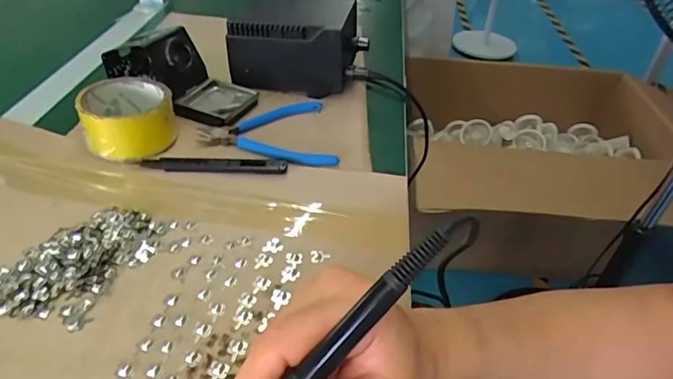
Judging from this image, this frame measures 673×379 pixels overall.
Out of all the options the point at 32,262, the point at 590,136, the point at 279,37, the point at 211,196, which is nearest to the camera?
the point at 32,262

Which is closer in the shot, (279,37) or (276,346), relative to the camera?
(276,346)

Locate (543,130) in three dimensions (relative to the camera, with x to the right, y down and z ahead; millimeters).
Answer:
(658, -187, 1506)

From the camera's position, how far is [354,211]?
1.398 ft

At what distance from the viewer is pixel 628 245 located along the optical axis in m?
0.951

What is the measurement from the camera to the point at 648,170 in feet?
3.467

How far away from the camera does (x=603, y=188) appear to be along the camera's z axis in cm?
108.6

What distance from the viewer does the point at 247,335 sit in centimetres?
32.5

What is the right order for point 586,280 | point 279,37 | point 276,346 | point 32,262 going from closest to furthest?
1. point 276,346
2. point 32,262
3. point 279,37
4. point 586,280

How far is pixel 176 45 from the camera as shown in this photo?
520 mm

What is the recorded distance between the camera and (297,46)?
53.9cm

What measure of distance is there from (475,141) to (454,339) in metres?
1.314

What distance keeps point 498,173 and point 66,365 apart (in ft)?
3.175

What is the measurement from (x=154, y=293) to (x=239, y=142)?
194 mm

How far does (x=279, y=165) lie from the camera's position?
45.4 centimetres

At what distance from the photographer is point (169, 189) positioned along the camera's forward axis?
1.409ft

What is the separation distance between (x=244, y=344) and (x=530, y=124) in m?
1.410

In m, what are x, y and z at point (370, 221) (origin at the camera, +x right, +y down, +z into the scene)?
(0.030, 0.028, 0.417)

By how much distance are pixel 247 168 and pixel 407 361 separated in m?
0.273

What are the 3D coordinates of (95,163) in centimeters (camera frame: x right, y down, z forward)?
(-22.8, -2.4, 45.0)

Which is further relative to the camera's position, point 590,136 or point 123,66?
point 590,136

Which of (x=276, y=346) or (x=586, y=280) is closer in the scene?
(x=276, y=346)

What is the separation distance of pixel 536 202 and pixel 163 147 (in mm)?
902
